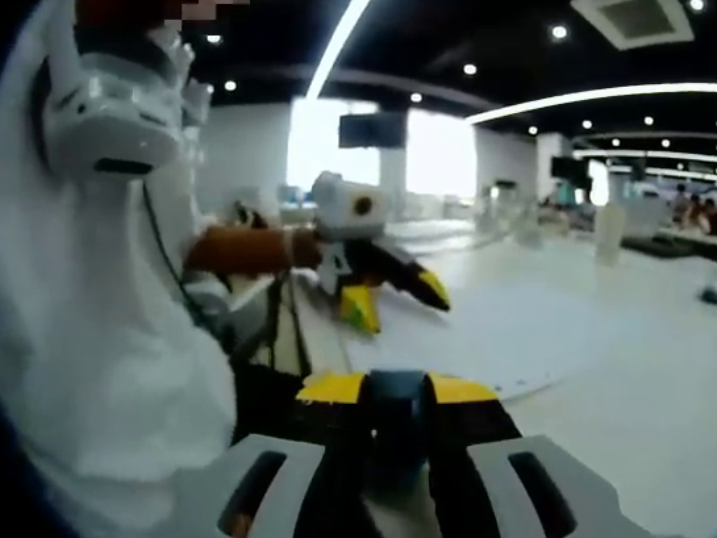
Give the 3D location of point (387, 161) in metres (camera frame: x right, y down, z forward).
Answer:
(0.488, -1.902, 4.671)

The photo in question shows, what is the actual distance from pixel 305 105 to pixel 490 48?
3.079m

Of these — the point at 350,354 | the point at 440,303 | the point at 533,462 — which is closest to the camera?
the point at 533,462

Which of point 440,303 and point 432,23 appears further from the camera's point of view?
point 432,23

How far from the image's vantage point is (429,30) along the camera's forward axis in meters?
2.383

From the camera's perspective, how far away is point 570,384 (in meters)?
0.142

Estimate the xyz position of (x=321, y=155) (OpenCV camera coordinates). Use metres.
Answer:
(-0.651, -1.884, 4.417)

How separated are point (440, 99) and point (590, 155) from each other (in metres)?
3.445

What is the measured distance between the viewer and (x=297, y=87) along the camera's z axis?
13.034ft

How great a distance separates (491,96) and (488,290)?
5.267 meters

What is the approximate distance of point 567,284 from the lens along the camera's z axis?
1.106 ft

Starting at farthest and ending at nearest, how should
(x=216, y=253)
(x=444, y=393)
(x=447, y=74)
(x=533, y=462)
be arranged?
(x=447, y=74)
(x=216, y=253)
(x=444, y=393)
(x=533, y=462)

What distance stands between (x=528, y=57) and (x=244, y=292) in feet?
13.597

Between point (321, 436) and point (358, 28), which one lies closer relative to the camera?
point (321, 436)

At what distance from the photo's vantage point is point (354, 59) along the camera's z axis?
336.7cm

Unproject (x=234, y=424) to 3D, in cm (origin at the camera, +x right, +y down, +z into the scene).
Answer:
(-12.9, 15.8, 23.3)

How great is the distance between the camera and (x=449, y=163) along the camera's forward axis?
495.4 cm

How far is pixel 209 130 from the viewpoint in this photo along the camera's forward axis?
3721 mm

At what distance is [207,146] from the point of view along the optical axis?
3768mm

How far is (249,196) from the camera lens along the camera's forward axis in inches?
165.03

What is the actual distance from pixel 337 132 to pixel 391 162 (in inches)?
100.71

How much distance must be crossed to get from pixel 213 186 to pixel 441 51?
3974 millimetres

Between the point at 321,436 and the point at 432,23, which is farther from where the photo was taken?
the point at 432,23
